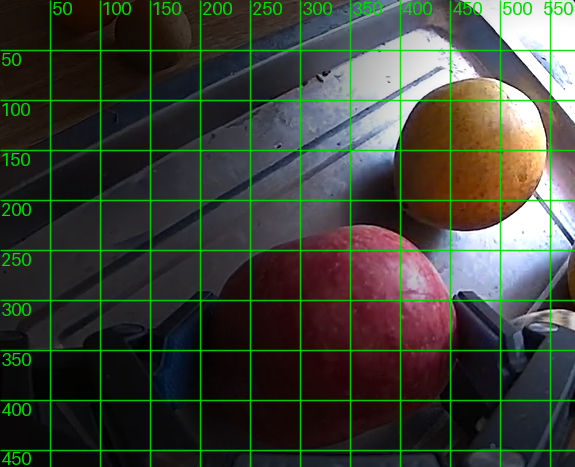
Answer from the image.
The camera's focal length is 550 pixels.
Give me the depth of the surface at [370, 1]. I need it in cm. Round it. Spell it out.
twenty-three centimetres
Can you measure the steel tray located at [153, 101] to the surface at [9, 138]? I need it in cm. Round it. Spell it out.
five centimetres
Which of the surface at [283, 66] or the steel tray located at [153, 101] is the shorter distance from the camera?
the steel tray located at [153, 101]
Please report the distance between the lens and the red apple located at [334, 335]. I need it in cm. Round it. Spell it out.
eleven centimetres
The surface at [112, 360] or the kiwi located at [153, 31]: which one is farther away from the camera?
the kiwi located at [153, 31]
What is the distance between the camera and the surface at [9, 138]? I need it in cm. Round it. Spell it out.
seventeen centimetres
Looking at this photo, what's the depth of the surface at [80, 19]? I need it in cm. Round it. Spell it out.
eighteen centimetres
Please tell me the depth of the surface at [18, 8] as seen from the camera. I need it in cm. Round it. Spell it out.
nineteen centimetres
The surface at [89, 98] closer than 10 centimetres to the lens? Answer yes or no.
no
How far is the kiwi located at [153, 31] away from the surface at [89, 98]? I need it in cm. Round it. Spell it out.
three centimetres
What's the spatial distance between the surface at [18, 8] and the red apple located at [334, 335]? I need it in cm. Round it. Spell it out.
eighteen centimetres
